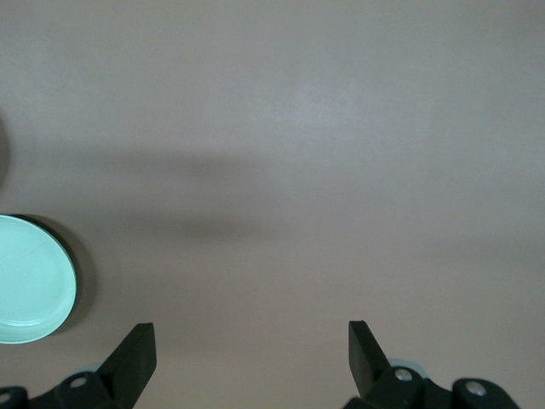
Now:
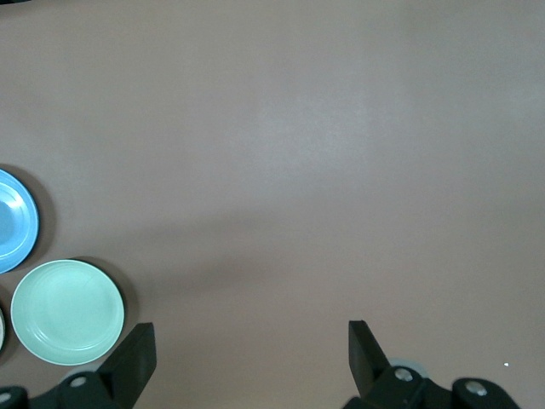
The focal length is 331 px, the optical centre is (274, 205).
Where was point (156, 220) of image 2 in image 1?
[137, 193]
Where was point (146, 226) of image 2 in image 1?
[123, 197]
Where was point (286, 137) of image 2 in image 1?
[326, 132]
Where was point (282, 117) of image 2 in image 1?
[328, 104]
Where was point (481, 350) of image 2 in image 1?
out of view
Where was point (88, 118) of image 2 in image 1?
[75, 38]
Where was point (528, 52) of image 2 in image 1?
out of view
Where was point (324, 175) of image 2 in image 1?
[358, 190]
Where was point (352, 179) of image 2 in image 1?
[390, 204]
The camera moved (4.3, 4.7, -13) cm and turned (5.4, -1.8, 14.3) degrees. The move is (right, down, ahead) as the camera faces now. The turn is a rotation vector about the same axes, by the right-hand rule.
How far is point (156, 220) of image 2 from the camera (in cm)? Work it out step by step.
Match in image 1: (137, 193)
Lens distortion: small
Corrected for the turn = (137, 193) rotated by (-5.4, 1.8, -14.3) degrees = (153, 257)
Parallax in y = 257 − 220 = 37 px
Pixels from centre = 257 − 205 = 52 px
Depth = (focal length × move down − pixels from centre × move ahead) / parallax = (331 × 4.7 − 52 × (-13)) / 37 = (1555.7 − (-676)) / 37 = 2231.7 / 37 = 60.3 cm
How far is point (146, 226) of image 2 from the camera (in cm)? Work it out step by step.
Match in image 1: (123, 197)
Lens distortion: small
Corrected for the turn = (123, 197) rotated by (-5.4, 1.8, -14.3) degrees = (141, 264)
Parallax in y = 264 − 226 = 38 px
Pixels from centre = 264 − 205 = 59 px
Depth = (focal length × move down − pixels from centre × move ahead) / parallax = (331 × 4.7 − 59 × (-13)) / 38 = (1555.7 − (-767)) / 38 = 2322.7 / 38 = 61.1 cm
